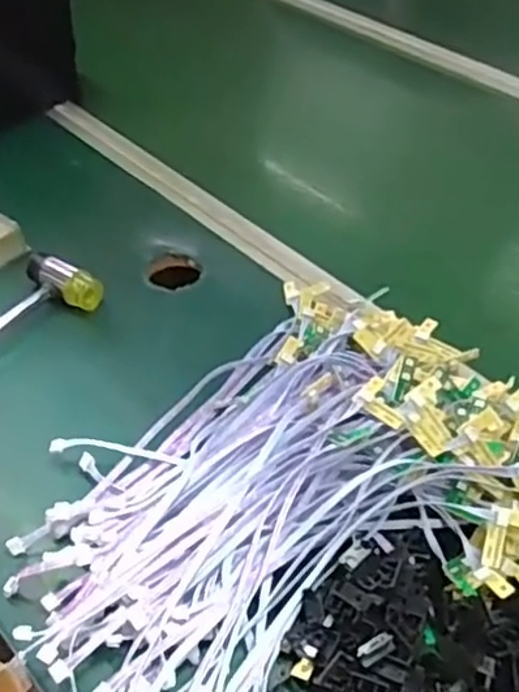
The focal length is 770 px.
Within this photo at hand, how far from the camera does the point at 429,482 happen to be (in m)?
0.554

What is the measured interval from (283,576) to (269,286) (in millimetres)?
325

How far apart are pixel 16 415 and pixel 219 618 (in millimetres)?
276

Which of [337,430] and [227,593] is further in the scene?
[337,430]

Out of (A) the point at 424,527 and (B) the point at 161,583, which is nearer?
(B) the point at 161,583

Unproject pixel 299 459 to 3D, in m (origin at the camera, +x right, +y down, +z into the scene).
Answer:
(0.027, 0.082, 0.546)

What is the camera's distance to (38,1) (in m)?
0.947

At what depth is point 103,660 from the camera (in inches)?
18.80

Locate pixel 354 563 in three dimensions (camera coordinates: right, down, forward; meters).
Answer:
(0.063, 0.147, 0.509)

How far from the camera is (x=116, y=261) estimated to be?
2.678 feet

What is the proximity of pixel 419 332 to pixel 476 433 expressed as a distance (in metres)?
0.129

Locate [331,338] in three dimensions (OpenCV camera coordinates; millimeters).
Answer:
(58, -3, 659)

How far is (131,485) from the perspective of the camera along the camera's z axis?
57.4 centimetres

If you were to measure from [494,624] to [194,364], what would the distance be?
0.323m

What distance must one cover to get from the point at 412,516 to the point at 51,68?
738mm

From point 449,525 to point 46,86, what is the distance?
2.457 ft

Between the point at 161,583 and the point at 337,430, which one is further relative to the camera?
the point at 337,430

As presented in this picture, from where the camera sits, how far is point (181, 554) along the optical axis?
19.52 inches

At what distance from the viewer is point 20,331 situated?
28.09 inches

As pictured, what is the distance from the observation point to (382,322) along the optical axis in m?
0.665

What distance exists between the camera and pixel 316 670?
46.7 centimetres
